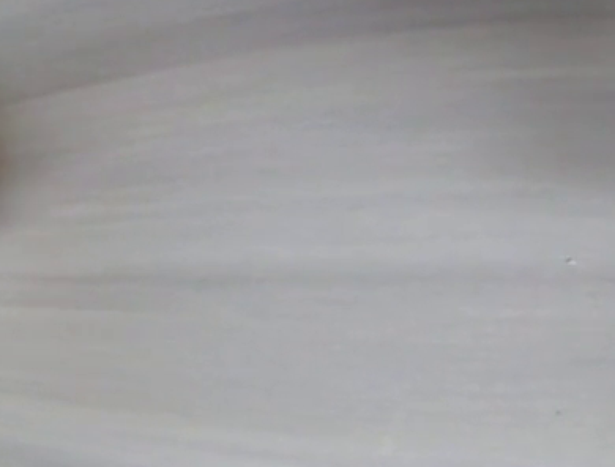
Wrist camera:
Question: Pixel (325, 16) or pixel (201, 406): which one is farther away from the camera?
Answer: pixel (201, 406)

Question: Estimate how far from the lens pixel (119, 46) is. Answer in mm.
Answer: 204

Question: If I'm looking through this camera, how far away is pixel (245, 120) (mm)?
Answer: 195

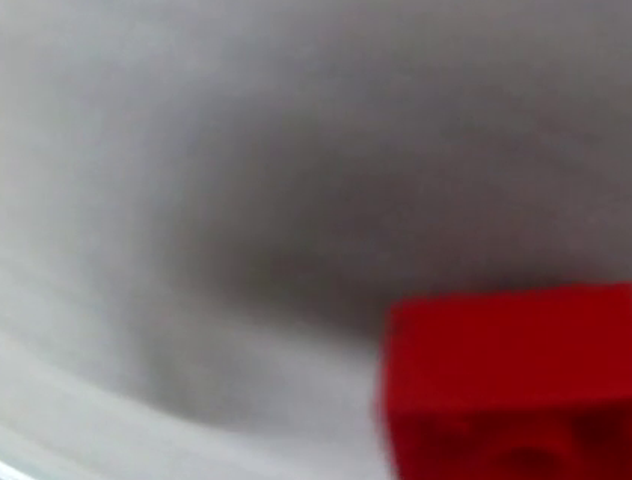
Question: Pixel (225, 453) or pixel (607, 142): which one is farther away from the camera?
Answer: pixel (225, 453)

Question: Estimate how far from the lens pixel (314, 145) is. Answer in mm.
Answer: 75

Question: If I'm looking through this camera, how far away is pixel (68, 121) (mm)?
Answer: 81

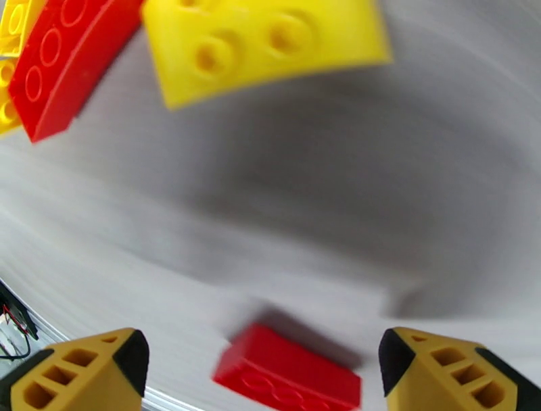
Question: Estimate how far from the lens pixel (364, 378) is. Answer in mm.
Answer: 121

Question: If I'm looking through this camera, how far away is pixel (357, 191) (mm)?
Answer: 79

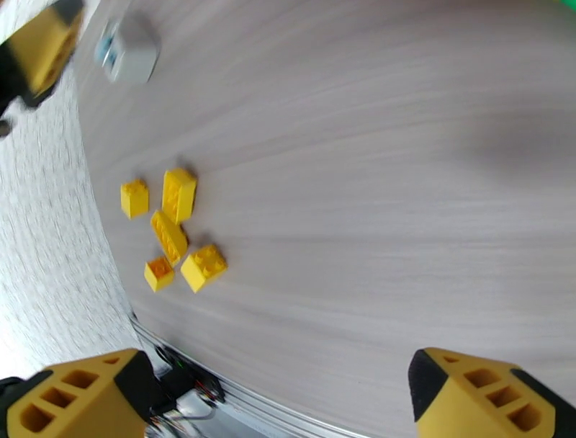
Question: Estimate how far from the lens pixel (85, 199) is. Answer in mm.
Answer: 637

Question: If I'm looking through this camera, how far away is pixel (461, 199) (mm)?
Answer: 151

